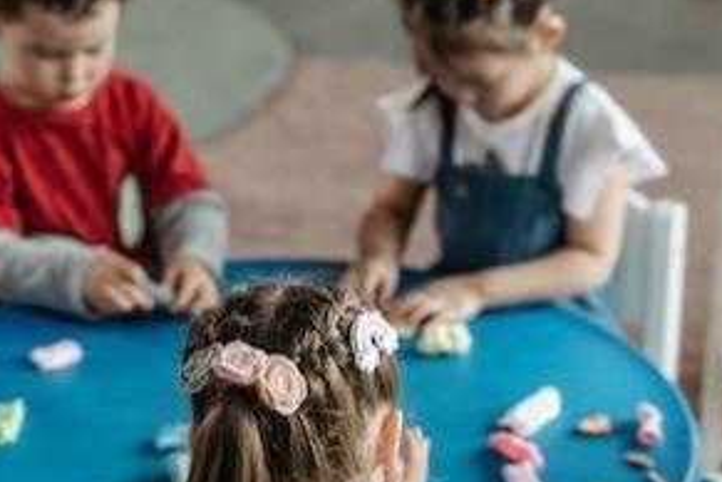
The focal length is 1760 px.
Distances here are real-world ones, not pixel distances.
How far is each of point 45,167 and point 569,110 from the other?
63 centimetres

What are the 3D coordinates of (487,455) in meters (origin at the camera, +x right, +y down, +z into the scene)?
(0.12, 0.20, 1.65)

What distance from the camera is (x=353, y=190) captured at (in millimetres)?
3842

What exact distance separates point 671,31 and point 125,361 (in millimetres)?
3281

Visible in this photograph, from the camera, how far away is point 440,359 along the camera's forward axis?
1845 millimetres

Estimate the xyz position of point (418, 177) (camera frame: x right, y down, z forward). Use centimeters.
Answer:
(7, -8, 216)

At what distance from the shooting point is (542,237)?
6.86 ft

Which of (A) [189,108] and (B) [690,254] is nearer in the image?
(B) [690,254]

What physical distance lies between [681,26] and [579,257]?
302cm

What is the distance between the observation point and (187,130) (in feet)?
13.7

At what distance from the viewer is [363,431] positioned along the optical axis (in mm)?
1225

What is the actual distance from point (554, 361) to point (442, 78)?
36 cm

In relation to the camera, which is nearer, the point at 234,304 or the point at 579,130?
the point at 234,304

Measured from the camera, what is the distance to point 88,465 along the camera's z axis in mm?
1631

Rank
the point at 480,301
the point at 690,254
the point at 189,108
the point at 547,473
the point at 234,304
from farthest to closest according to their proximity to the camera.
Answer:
the point at 189,108 → the point at 690,254 → the point at 480,301 → the point at 547,473 → the point at 234,304

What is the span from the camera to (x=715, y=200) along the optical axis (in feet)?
12.3

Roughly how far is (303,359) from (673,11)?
4.02 metres

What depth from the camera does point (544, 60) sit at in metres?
2.05

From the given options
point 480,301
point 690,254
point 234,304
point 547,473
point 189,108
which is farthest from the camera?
point 189,108

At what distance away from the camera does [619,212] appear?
206 centimetres

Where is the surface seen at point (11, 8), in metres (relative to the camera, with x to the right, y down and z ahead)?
(-0.41, -0.27, 2.06)

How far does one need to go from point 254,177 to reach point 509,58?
6.43ft

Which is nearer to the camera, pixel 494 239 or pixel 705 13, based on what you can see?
pixel 494 239
